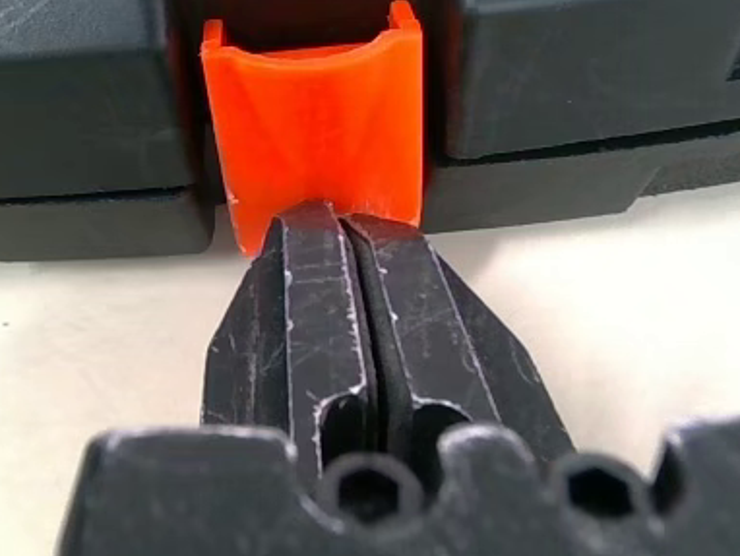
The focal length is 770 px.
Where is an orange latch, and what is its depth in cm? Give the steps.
Position in the image: (316, 124)
Endpoints: (217, 139), (420, 119)
Apparent span = √((420 − 217)² + (139 − 119)²) = 204 px
True span ≈ 2.5 cm
Distance = focal length × true span ÷ apparent span = 770 × 2.5 ÷ 204 = 9.4 cm
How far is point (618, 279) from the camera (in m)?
0.130
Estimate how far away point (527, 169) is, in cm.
11.0
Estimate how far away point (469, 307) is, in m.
0.074
